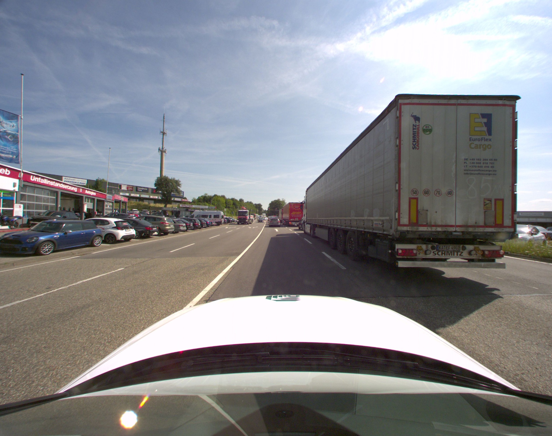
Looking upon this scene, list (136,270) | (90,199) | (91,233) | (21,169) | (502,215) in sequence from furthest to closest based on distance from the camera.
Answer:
(90,199) → (21,169) → (91,233) → (136,270) → (502,215)

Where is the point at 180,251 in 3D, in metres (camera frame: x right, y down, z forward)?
(-4.69, 1.64, 9.80)

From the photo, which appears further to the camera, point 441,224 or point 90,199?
point 90,199

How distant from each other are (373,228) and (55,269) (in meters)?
9.95

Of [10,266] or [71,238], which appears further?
[71,238]

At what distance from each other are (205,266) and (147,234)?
11.8 metres

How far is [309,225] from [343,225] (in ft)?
28.9

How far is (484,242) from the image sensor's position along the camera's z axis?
478 centimetres

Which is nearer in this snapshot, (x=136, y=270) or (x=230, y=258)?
(x=136, y=270)

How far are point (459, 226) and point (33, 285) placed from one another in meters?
9.95

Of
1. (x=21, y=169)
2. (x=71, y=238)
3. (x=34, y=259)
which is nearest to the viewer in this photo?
(x=34, y=259)

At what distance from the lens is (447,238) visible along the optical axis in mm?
5398

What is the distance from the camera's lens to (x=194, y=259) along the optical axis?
7897 mm

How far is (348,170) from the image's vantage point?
7380 mm

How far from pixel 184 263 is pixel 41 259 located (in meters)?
5.86

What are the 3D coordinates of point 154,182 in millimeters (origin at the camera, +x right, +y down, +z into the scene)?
(-47197, -12838, 77863)

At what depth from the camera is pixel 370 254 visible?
5.97 meters

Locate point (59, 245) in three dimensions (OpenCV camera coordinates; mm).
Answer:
(-10221, 1299, 9583)

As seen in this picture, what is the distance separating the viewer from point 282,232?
68.2 ft

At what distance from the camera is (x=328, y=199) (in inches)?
402

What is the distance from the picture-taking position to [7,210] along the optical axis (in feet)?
50.3

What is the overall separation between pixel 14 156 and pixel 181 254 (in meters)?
18.4

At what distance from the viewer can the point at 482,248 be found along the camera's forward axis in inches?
182
